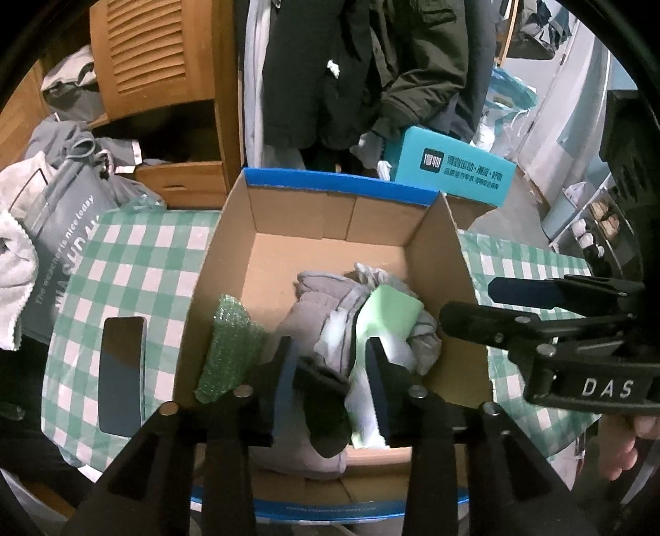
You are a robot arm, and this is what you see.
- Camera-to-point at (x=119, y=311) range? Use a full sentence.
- The camera sees the point at (x=119, y=311) at a depth of 26.1 centimetres.
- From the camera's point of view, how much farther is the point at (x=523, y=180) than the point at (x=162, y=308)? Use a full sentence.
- Measured from the camera, the point at (x=523, y=180) sits behind the point at (x=162, y=308) by 108.6 centimetres.
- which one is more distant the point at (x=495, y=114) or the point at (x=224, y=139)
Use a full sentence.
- Of the point at (x=495, y=114) and the point at (x=224, y=139), the more remote from the camera is the point at (x=224, y=139).
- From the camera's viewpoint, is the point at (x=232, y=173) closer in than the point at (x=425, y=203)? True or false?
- False
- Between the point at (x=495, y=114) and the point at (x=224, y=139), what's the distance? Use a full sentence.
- The 3D distance between the point at (x=495, y=114) and the point at (x=224, y=139) comes to 71.5 centimetres.
